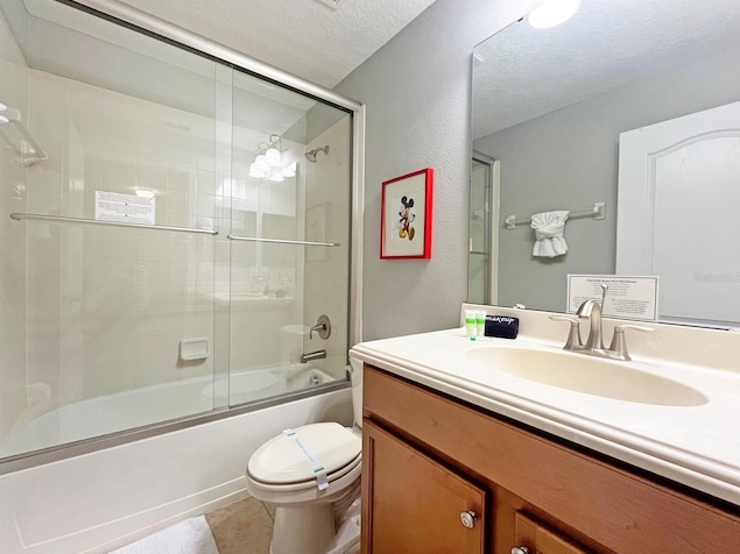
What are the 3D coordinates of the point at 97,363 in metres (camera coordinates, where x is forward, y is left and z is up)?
(1.70, 1.49, -0.47)

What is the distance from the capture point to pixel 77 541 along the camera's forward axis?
1140 mm

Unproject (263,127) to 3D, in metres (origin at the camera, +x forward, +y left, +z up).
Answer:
(2.02, 0.68, 0.96)

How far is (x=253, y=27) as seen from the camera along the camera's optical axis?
5.00 ft

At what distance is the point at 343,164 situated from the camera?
194cm

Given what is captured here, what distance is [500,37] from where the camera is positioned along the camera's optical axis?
1156 mm

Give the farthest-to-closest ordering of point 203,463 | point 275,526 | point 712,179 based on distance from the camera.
1. point 203,463
2. point 275,526
3. point 712,179

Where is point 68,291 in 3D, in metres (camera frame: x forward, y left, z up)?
(1.62, 1.56, -0.08)

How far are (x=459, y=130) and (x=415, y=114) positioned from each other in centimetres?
28

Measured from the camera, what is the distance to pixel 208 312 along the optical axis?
1.98 metres

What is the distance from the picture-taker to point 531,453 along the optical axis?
51 centimetres

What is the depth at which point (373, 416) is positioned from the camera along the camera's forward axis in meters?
0.88

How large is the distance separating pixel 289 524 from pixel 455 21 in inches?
80.8

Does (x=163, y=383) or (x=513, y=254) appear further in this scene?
(x=163, y=383)

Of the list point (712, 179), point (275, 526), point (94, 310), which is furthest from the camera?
point (94, 310)

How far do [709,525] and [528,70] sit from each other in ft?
4.23

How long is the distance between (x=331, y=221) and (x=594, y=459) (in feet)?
5.89

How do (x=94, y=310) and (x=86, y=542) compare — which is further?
(x=94, y=310)

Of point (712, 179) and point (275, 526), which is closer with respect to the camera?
point (712, 179)

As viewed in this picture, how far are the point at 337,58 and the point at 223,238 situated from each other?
1233 mm

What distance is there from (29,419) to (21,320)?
45 cm

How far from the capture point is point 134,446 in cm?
125

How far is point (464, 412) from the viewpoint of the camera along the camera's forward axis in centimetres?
62
